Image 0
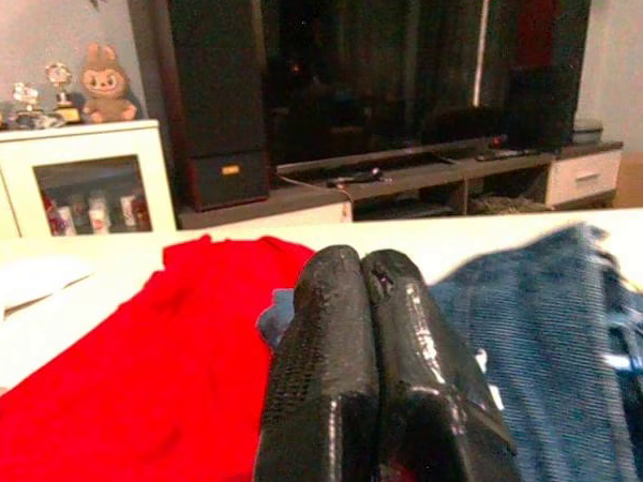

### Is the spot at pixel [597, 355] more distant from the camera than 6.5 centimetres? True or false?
True

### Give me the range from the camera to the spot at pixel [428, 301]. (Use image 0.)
7.5 centimetres

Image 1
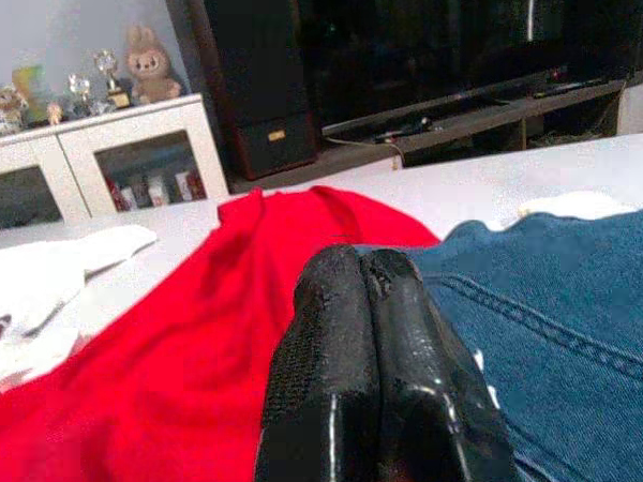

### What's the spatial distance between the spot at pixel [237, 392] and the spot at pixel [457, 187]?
44.7 centimetres

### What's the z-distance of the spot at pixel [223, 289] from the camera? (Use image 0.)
43.3 centimetres

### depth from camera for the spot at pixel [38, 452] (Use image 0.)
27.2 centimetres

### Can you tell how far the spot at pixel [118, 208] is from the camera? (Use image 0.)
123.3 centimetres

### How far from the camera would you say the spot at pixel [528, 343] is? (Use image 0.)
13.7 centimetres

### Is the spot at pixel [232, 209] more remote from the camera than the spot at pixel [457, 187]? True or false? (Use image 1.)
False

